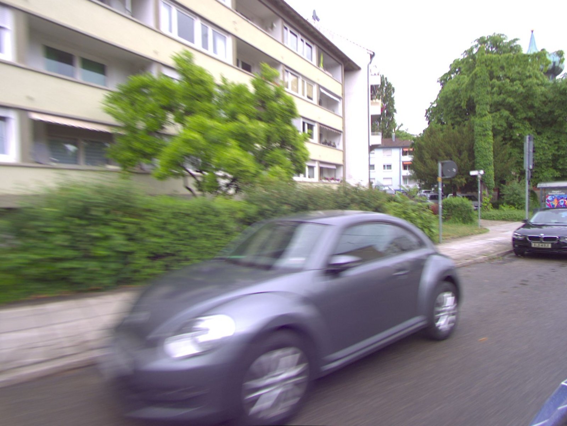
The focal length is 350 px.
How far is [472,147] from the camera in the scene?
88.4ft

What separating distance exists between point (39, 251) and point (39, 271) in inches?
11.4

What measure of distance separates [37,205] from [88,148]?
9169mm

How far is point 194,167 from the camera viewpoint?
9675 mm

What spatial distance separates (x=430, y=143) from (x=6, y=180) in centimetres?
2815

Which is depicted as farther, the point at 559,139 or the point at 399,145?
the point at 399,145

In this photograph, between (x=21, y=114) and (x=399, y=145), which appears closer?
(x=21, y=114)

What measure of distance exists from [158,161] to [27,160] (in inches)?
177

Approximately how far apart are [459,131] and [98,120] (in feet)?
82.0

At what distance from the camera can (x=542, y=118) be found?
29598 millimetres

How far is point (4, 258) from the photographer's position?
5.18m

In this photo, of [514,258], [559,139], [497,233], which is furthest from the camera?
[559,139]

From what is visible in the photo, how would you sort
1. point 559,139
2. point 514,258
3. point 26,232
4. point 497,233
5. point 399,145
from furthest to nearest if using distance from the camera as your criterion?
point 399,145
point 559,139
point 497,233
point 514,258
point 26,232

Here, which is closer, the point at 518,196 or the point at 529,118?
the point at 518,196

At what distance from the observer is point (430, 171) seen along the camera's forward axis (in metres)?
28.0

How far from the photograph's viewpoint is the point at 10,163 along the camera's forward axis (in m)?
10.1

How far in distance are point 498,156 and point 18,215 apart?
1155 inches

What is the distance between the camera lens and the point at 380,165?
70543mm

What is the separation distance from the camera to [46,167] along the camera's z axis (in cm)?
1091

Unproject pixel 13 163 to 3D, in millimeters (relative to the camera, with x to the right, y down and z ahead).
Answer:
(-7697, -1361, 10194)

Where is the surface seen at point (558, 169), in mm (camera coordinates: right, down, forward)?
(22675, -3472, 28527)

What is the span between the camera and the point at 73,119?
11.6 m

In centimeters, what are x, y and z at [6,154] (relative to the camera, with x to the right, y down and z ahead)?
(-790, -161, 1019)
